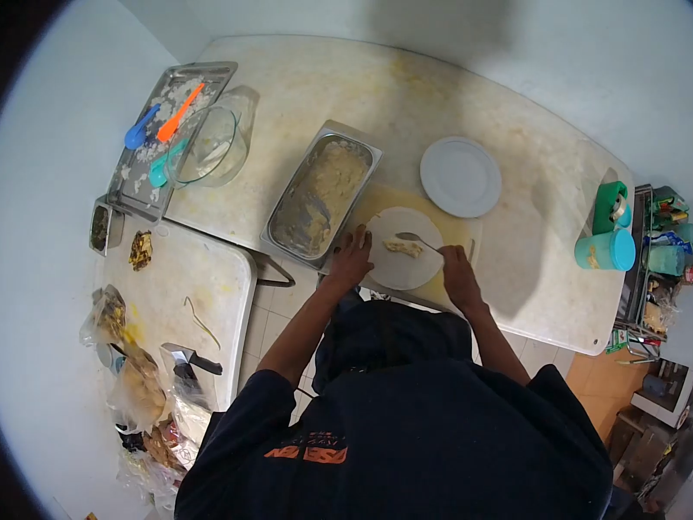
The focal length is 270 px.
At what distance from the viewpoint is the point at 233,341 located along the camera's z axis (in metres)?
0.694

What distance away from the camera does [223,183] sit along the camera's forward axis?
683mm

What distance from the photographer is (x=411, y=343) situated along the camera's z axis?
44.0 centimetres

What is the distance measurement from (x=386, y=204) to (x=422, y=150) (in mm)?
181

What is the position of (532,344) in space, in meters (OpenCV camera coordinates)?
(1.165, 0.534, 1.324)

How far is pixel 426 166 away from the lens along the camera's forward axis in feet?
2.086

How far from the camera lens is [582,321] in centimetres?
57.6

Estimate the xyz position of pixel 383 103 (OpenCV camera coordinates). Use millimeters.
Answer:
(91, -444, 655)

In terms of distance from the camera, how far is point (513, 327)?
0.613 m

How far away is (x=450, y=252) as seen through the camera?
52.2 cm

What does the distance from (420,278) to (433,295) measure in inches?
2.05

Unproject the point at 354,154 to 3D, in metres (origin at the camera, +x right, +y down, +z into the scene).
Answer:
(0.015, -0.280, 0.673)

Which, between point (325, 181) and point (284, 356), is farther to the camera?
point (325, 181)

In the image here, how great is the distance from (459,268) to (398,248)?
0.185 meters

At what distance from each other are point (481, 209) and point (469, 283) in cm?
25.9

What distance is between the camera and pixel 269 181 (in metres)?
0.712

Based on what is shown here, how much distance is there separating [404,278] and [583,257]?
58.8 cm

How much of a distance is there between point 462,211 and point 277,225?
471 mm

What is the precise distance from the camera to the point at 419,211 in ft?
2.149
